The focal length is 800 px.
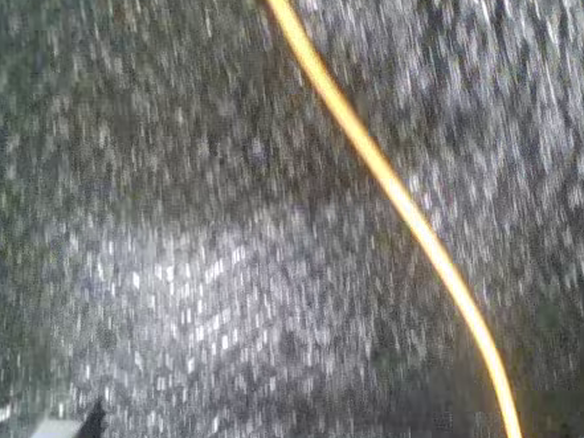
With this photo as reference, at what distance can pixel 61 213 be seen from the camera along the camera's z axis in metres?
0.31

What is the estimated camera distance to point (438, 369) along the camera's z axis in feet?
1.11

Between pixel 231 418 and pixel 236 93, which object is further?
pixel 231 418

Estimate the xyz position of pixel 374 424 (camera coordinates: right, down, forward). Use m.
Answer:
(0.035, 0.087, 0.340)

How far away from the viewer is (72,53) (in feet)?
0.97

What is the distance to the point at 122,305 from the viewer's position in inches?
12.54

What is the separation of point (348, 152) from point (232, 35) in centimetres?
6.2

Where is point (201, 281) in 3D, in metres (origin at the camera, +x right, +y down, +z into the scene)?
(-0.035, 0.025, 0.320)

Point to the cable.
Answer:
[432,256]

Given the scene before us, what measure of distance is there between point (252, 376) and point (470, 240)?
0.11m

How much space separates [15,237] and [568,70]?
0.22 metres

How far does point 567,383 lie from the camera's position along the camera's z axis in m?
0.34

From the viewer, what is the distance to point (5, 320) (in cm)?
31.5

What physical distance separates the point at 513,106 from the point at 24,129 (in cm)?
18.4

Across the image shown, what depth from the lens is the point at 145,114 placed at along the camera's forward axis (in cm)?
30.3

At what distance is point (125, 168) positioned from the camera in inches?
12.08

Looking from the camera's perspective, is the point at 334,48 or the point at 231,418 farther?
the point at 231,418
